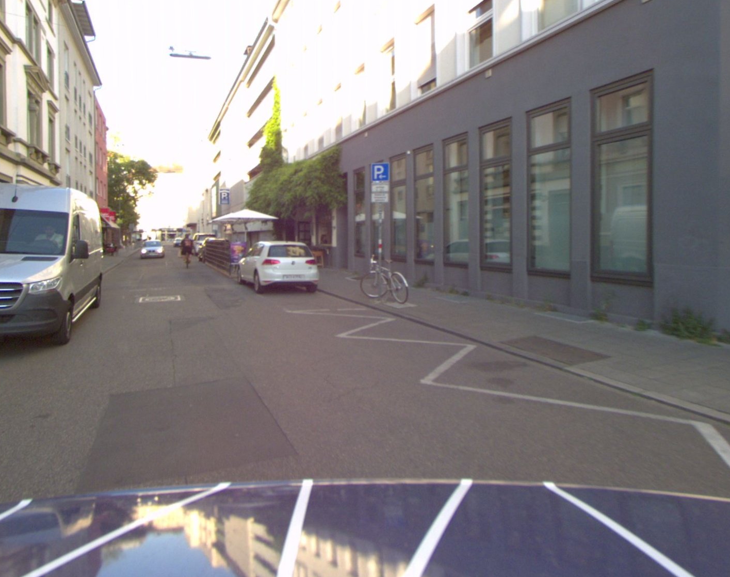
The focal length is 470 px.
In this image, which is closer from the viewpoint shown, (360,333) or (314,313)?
(360,333)

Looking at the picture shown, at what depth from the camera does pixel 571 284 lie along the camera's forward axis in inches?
344

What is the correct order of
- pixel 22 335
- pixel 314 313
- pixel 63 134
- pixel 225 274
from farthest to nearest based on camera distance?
pixel 63 134
pixel 225 274
pixel 314 313
pixel 22 335

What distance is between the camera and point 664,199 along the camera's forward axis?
7.20 meters

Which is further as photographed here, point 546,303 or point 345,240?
point 345,240

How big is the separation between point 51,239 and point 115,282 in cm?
1077

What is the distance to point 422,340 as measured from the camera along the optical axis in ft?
25.9

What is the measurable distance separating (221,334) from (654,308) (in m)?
6.72

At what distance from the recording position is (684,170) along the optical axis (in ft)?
22.5

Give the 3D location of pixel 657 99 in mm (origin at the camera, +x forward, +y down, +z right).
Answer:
(7020, -2690, 4061)

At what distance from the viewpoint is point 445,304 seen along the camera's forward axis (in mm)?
11232

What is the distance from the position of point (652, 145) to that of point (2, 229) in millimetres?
10487

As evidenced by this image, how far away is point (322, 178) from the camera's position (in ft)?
59.3

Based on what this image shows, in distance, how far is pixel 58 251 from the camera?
7473 millimetres

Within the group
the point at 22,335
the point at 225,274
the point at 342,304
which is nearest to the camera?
the point at 22,335

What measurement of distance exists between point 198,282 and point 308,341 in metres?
10.8

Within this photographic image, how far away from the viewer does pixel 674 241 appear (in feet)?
23.4

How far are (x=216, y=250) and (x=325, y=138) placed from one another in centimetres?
722

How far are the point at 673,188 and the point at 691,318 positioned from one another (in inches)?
70.5

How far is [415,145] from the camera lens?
1309 cm

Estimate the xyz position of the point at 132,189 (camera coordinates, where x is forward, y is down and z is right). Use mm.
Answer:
(58234, -13105, -31384)

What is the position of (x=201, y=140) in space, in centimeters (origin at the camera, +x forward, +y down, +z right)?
(7102, -2377, -2669)

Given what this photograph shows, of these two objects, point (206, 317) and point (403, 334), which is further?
point (206, 317)
